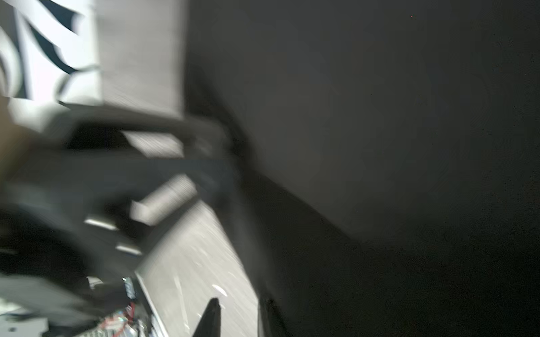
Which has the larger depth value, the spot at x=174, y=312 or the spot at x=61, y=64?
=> The spot at x=61, y=64
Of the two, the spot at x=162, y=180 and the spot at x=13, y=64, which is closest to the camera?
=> The spot at x=162, y=180
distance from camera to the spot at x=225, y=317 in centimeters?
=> 20.7 centimeters
